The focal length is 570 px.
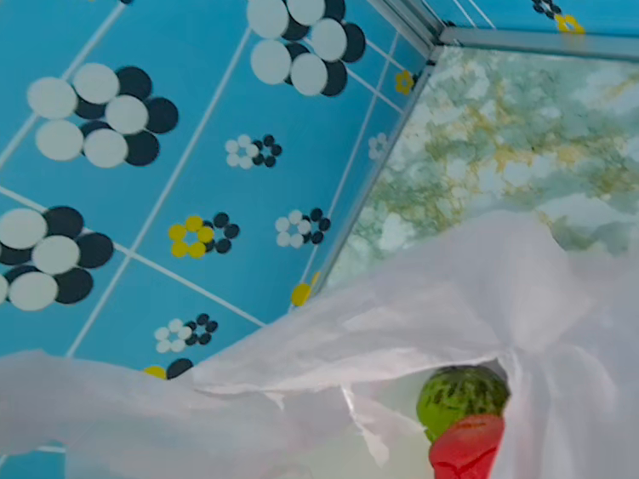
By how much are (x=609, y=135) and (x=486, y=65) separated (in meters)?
0.208

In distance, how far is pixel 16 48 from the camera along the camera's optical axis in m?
0.613

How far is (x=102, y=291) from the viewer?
0.700m

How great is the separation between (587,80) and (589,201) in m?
0.131

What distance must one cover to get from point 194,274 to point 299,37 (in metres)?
0.287

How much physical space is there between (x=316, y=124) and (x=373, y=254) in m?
0.190

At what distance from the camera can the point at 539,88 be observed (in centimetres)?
55.9

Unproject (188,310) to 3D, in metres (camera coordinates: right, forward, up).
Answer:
(-0.133, 0.747, -0.074)

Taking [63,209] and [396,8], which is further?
[396,8]

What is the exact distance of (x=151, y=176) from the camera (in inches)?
27.20

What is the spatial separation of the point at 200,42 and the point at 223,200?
164mm

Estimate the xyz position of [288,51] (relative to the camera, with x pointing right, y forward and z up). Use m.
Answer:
(-0.028, 0.720, 0.210)

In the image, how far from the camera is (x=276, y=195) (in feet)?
2.495

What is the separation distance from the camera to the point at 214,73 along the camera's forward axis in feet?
2.263

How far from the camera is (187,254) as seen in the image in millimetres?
731

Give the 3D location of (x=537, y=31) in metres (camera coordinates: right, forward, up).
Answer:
(0.252, 0.624, 0.231)

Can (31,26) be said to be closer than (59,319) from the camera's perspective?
Yes

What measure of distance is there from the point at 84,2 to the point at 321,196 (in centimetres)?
31.0

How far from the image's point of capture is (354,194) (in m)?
0.810

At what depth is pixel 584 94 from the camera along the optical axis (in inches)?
20.13
